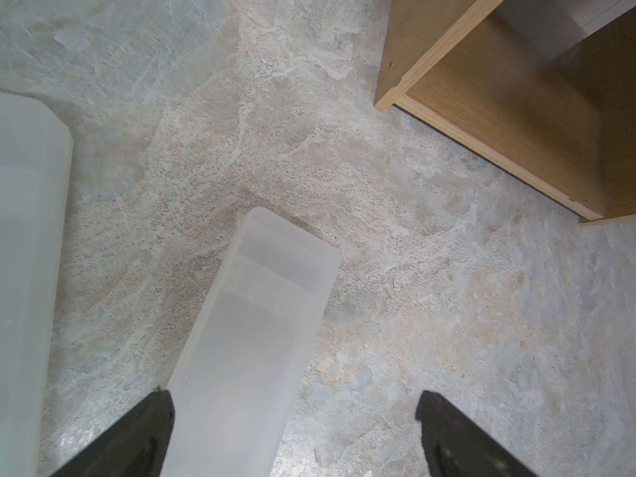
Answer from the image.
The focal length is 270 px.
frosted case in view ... 1.
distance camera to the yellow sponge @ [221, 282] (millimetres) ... Not in the image.
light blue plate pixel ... Light blue plate not visible.
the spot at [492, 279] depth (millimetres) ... 269
